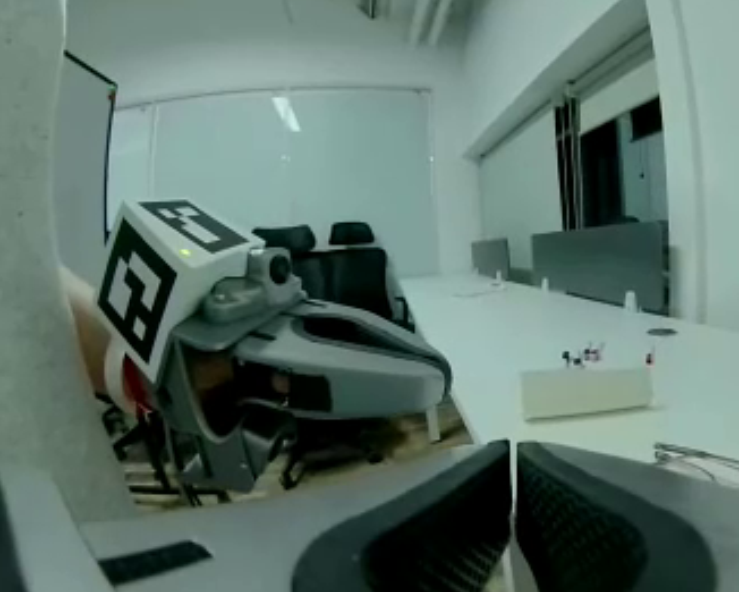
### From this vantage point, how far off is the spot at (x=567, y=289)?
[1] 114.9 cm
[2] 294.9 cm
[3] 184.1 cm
[1]

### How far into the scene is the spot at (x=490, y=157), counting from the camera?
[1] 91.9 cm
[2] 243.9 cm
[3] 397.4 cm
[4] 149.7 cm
[2]

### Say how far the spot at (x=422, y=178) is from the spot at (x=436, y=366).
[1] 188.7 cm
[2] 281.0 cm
[2]

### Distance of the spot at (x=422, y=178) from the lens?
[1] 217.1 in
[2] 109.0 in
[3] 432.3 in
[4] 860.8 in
[2]

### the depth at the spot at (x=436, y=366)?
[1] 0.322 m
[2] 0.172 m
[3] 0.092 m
[2]

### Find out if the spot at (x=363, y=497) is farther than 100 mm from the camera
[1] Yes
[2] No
[2]

